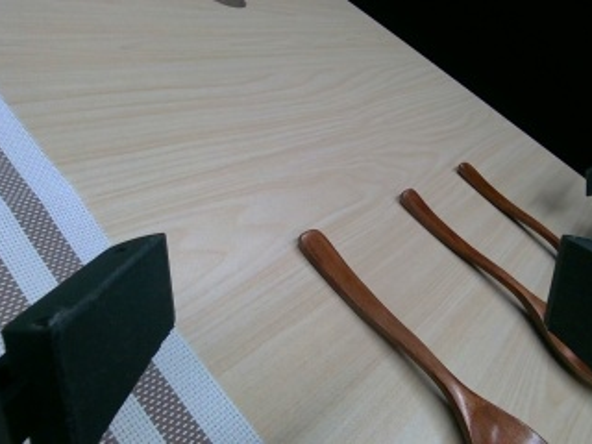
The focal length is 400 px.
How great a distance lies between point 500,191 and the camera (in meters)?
0.35

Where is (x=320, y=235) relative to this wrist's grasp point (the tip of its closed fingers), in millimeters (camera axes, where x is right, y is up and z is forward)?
(-3, 0, 110)

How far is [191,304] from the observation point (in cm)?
17.6

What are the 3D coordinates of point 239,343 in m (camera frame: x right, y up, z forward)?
(-0.024, -0.051, 0.172)

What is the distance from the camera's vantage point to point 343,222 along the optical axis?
0.811 feet

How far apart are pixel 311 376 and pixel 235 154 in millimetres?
145

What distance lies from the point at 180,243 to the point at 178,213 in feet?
0.06

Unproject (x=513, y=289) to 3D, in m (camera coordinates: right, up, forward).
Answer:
(0.139, -0.043, 0.246)

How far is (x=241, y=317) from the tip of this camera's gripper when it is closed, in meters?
0.09

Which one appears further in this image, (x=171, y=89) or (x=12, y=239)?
(x=171, y=89)

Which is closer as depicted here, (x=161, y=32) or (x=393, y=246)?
(x=393, y=246)

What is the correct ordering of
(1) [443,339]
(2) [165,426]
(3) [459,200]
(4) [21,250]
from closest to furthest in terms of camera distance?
(2) [165,426] < (4) [21,250] < (1) [443,339] < (3) [459,200]

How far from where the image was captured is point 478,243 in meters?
0.28

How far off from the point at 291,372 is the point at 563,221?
1.051ft

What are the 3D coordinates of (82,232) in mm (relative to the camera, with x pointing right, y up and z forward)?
(-93, -4, 183)

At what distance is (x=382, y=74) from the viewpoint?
1.452 feet

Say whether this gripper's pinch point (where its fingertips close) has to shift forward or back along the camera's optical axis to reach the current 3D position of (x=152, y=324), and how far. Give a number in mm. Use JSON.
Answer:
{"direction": "back", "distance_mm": 30}

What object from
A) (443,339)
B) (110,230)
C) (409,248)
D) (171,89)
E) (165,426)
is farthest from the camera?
(171,89)

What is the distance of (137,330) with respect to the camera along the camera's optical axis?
7.8 cm

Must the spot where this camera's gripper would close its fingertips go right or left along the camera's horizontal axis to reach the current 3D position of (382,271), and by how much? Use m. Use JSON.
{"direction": "right", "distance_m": 0.033}

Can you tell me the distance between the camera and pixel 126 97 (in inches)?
10.14

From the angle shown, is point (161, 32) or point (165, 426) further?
point (161, 32)

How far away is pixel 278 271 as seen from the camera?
0.20 metres

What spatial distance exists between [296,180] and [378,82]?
22.0cm

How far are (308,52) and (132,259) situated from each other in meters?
0.38

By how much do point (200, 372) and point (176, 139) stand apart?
144 millimetres

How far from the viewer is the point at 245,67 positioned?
0.34m
